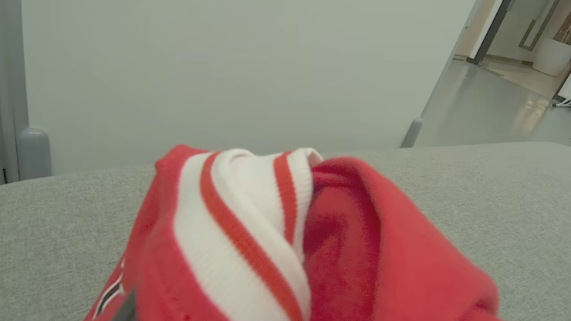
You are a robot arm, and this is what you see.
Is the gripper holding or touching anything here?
I can't see the gripper clearly enough to tell whether it is holding or touching anything, though a piece of fabric is right in front of the camera.
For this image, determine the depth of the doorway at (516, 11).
3703 mm.
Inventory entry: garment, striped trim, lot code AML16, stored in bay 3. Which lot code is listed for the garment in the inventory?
The garment's lot code is AML16.
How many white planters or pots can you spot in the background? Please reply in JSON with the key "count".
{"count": 1}
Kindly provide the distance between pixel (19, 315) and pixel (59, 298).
20 mm.
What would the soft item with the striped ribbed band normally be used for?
It looks like a piece of clothing, which is normally worn on the body.
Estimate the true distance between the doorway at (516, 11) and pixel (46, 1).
4281 mm.
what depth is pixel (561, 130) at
2490 mm.
